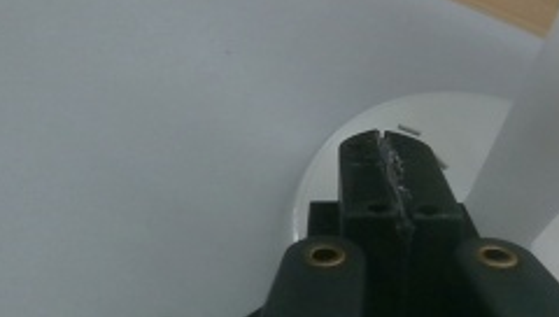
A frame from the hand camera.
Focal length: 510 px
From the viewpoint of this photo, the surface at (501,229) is 12.5cm away.
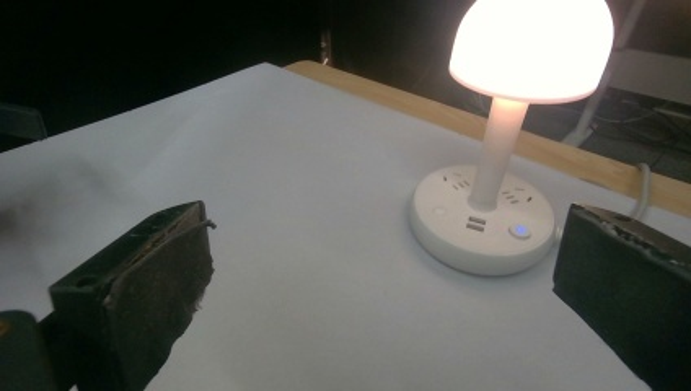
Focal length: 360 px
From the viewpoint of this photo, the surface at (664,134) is 165.2cm away.
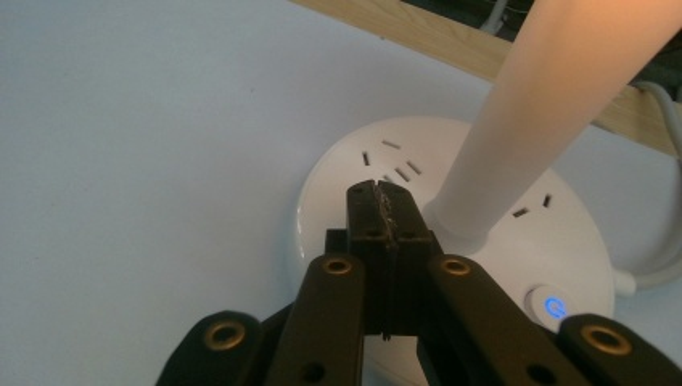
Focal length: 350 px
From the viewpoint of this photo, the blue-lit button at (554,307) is 11.2cm away.
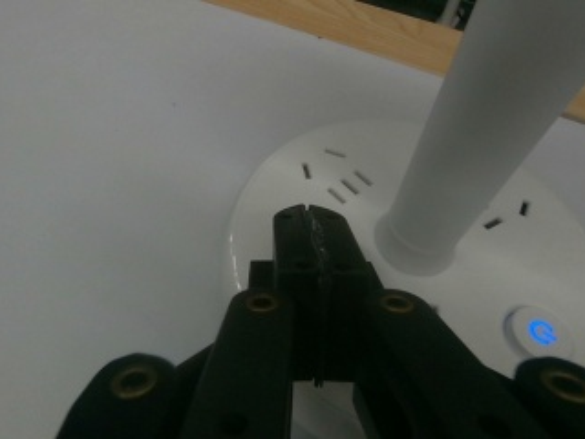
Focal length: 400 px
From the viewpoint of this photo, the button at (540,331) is 11.1cm away.
